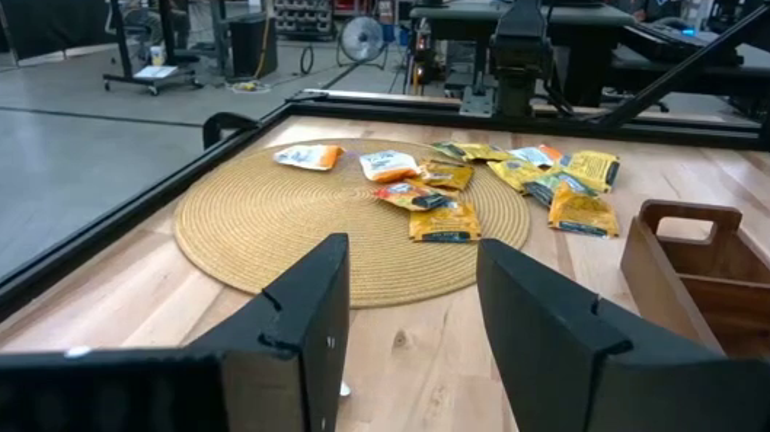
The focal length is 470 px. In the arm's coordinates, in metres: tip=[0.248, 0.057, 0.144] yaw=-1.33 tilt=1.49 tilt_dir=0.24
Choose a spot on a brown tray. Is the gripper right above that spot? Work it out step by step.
Brown tray: pixel (708, 288)
Going straight down, the gripper lands: below the picture
Error right in the picture ≈ 0.212 m
Error up in the picture ≈ 0.163 m
Picture right, in the arm's axes = (cos(yaw), sin(yaw)) = (cos(-1.33), sin(-1.33)) = (0.238, -0.971)
Picture up, in the arm's axes = (-sin(yaw), cos(yaw)) = (0.971, 0.238)
Move = error right × picture right + error up × picture up = 0.212 × (0.238, -0.971) + 0.163 × (0.971, 0.238) = (0.209, -0.167) m
New position = tip + move = (0.248, 0.057) + (0.209, -0.167) = (0.457, -0.110) m
Length of the move = √(0.209² + (-0.167)²) = 0.268 m
Lined up (within 0.02 m)? 0.268 ≥ 0.02, so no
